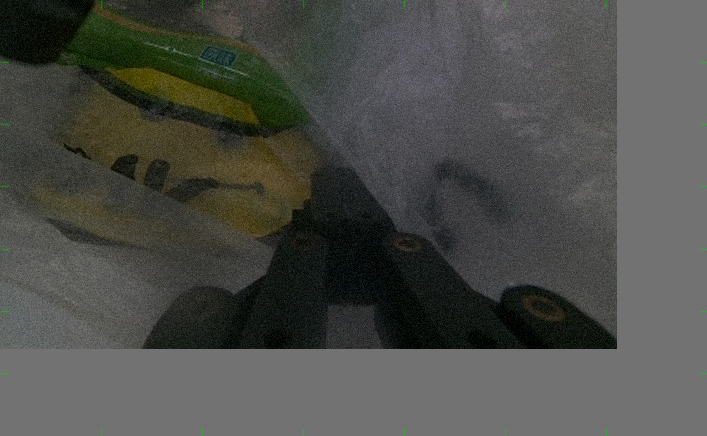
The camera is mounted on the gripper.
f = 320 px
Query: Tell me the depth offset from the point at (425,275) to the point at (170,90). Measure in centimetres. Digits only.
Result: 5.7
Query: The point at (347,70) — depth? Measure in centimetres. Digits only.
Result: 13.4
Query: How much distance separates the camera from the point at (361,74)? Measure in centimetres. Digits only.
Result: 13.6
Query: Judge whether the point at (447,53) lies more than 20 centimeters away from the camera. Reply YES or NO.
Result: NO
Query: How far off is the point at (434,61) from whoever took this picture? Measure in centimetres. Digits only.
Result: 14.2
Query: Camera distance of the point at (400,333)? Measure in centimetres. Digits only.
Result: 6.5
